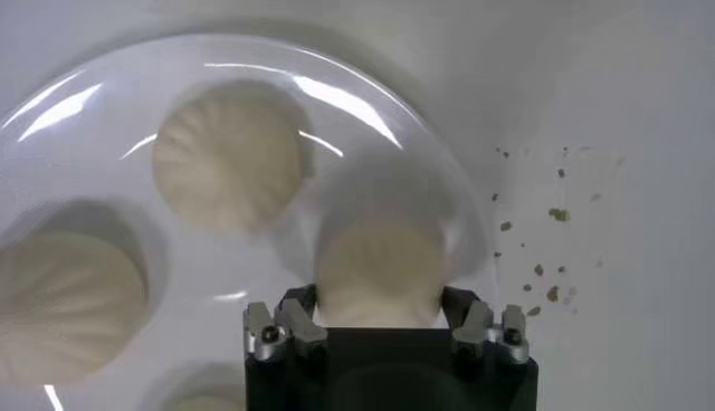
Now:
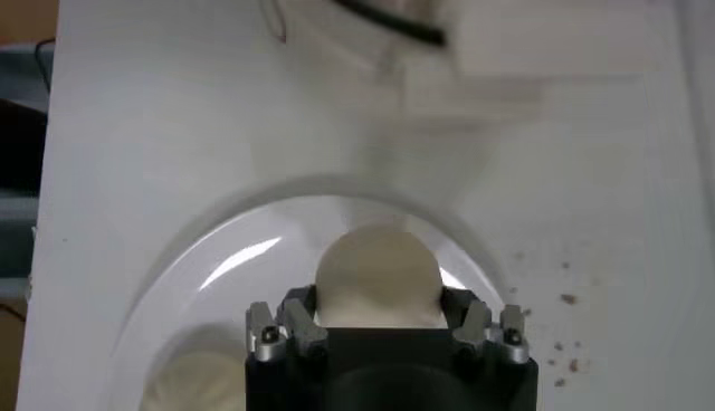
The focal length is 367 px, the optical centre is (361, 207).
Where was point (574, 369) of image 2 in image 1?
[554, 297]
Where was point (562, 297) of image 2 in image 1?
[551, 212]
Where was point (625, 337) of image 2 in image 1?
[618, 266]
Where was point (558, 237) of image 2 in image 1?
[556, 138]
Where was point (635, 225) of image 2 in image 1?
[653, 132]
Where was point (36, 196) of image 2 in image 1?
out of view
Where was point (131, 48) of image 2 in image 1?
out of view
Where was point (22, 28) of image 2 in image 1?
out of view
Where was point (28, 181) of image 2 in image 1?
out of view
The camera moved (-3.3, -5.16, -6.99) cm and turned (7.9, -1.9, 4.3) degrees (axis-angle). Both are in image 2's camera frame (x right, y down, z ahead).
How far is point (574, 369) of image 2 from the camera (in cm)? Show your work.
Match in image 1: (554, 297)
Lens distortion: small
With the camera's turn undone = (554, 297) rotated by (-7.9, 1.9, -4.3) degrees = (587, 339)
Parallax in y = 339 − 369 = -30 px
Pixels from centre = 339 − 207 = 132 px
Depth = (focal length × move down − pixels from centre × move ahead) ÷ parallax = (367 × (-5.16) − 132 × (-6.99)) ÷ (-30) = (-1893.72 − (-922.68)) ÷ (-30) = -971.04 ÷ (-30) = 32.4 cm
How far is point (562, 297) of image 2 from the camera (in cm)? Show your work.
Match in image 1: (551, 212)
Lens distortion: small
With the camera's turn undone = (551, 212) rotated by (-7.9, 1.9, -4.3) degrees = (570, 248)
Parallax in y = 248 − 297 = -49 px
Pixels from centre = 248 − 207 = 41 px
Depth = (focal length × move down − pixels from centre × move ahead) ÷ parallax = (367 × (-5.16) − 41 × (-6.99)) ÷ (-49) = (-1893.72 − (-286.59)) ÷ (-49) = -1607.13 ÷ (-49) = 32.8 cm
